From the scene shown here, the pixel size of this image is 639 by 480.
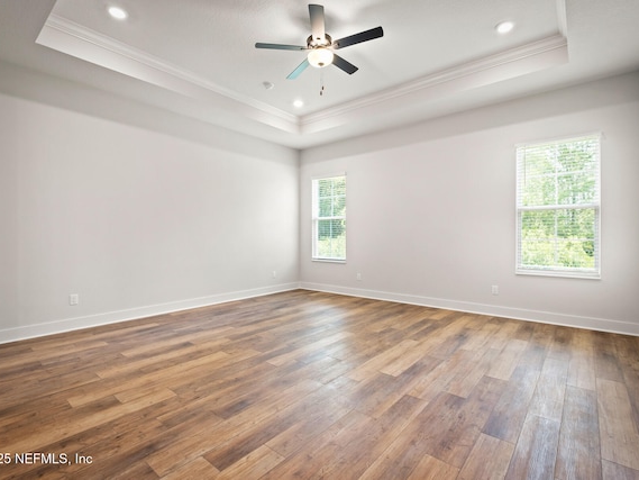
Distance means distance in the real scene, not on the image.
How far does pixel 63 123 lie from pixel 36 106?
0.86 feet

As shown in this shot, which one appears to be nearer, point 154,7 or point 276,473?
point 276,473

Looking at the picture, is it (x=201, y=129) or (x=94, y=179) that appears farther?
(x=201, y=129)

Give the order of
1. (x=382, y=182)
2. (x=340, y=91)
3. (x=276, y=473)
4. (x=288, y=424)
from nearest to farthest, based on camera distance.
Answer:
(x=276, y=473) < (x=288, y=424) < (x=340, y=91) < (x=382, y=182)

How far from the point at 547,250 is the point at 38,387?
5284 millimetres

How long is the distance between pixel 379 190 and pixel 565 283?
3004 millimetres

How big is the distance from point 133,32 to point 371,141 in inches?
147

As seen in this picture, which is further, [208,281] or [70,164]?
[208,281]

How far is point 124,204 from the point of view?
4.26 m

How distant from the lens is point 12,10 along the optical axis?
105 inches

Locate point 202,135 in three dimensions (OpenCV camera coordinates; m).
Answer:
(-1.84, -1.66, 5.11)

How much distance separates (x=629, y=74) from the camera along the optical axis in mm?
3447

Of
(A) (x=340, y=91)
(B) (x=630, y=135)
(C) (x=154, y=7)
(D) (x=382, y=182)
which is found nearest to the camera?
(C) (x=154, y=7)

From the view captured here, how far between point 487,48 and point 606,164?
1.90 m

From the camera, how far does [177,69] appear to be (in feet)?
13.0

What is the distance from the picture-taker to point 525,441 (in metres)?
1.68

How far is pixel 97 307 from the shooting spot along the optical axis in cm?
403

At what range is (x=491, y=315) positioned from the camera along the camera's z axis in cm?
434

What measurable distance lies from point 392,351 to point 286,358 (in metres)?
1.00

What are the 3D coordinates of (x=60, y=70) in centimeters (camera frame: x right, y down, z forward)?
(-282, -185, 356)

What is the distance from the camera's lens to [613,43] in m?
2.91

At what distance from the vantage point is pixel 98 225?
404 centimetres

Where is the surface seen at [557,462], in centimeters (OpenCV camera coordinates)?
(116, 108, 152)
